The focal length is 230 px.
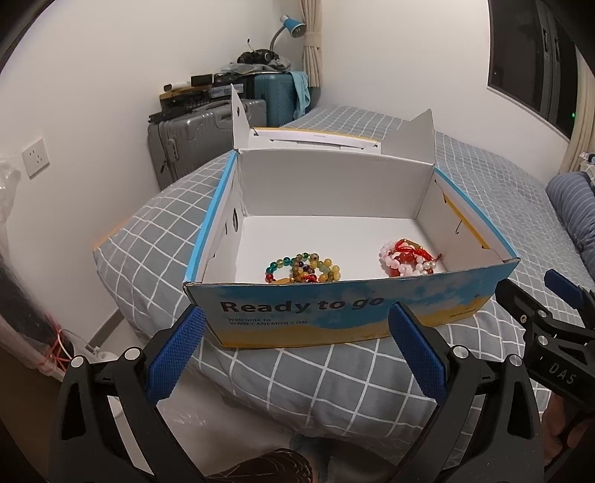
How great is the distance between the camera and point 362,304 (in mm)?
167

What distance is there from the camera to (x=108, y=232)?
0.62 meters

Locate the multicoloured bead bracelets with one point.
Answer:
[303, 268]

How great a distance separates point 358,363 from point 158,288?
0.876 feet

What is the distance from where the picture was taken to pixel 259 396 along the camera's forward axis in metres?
0.21

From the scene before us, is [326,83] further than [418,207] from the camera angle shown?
Yes

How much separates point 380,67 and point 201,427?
1803 mm

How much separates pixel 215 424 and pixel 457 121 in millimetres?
1751

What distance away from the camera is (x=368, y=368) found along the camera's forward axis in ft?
0.68

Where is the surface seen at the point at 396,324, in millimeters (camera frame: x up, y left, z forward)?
(-39, -49, 98)

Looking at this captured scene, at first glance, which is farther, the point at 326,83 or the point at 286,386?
the point at 326,83

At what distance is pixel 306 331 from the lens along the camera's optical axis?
19.4 centimetres

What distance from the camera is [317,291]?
0.489ft

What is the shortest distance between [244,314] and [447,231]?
0.32 metres

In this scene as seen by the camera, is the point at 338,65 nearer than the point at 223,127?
No

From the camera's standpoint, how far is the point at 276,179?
331mm

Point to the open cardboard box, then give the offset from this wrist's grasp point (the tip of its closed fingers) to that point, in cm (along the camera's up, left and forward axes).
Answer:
(335, 316), offset (-2.4, -3.2, 4.7)

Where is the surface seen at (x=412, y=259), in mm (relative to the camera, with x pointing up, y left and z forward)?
(-23, -172, 305)

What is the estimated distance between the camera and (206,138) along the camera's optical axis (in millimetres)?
624
